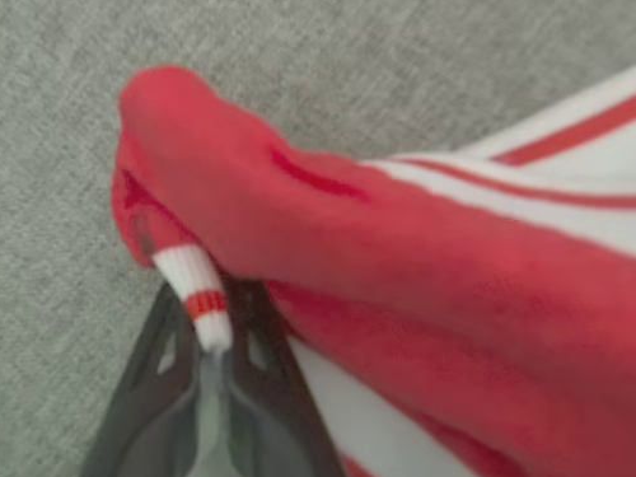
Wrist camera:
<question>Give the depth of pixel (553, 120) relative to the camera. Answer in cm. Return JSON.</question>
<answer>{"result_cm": 9.5}</answer>
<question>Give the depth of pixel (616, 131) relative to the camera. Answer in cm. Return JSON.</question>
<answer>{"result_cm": 9.5}</answer>
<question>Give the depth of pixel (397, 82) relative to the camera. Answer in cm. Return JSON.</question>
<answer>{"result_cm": 9.6}</answer>
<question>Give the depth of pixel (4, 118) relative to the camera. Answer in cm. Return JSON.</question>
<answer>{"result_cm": 10.1}</answer>
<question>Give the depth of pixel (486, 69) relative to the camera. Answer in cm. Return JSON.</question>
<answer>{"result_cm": 9.6}</answer>
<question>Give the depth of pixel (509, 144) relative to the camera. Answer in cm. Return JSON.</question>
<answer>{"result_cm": 9.4}</answer>
